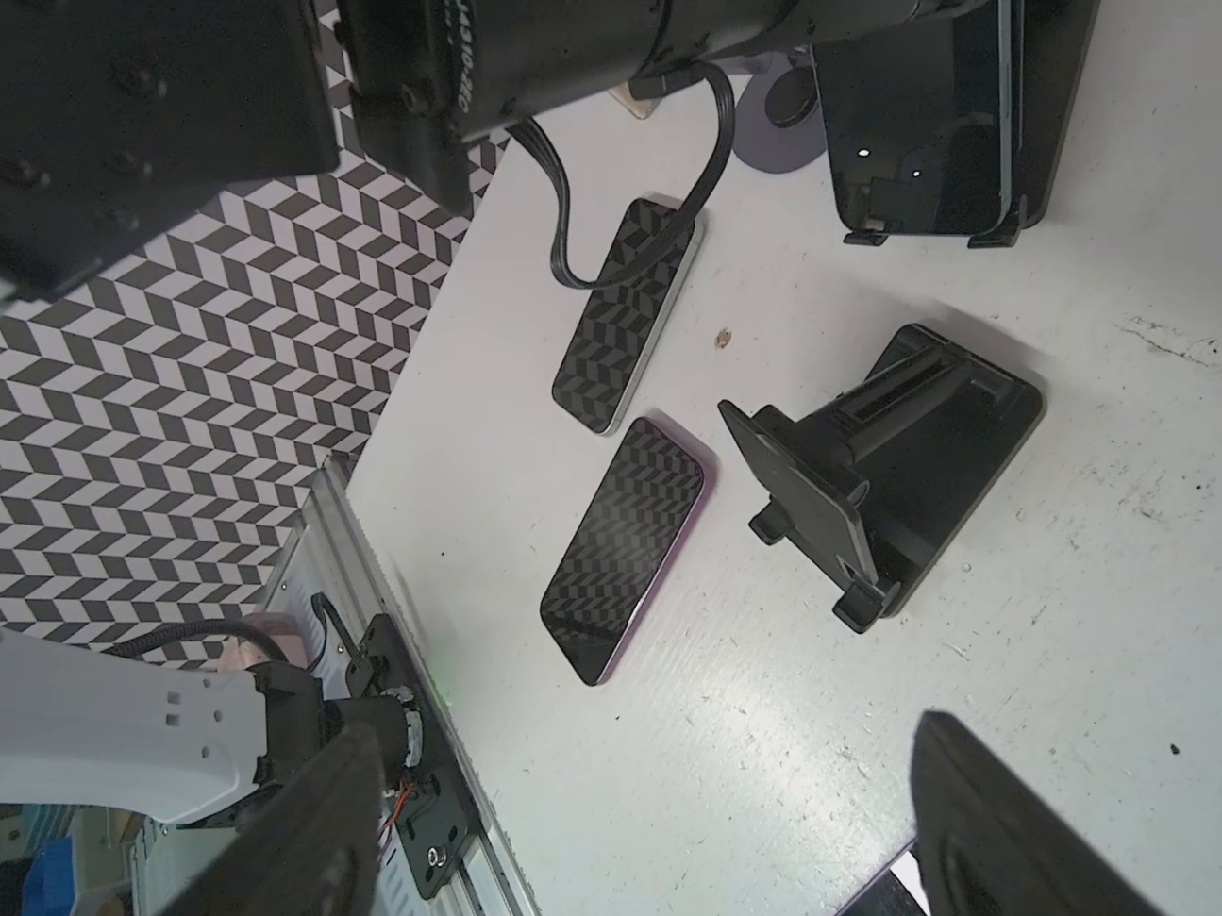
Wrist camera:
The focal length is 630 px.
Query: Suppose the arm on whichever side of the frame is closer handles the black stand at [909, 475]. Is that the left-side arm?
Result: no
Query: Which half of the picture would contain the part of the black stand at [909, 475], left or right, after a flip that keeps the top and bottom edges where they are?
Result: left
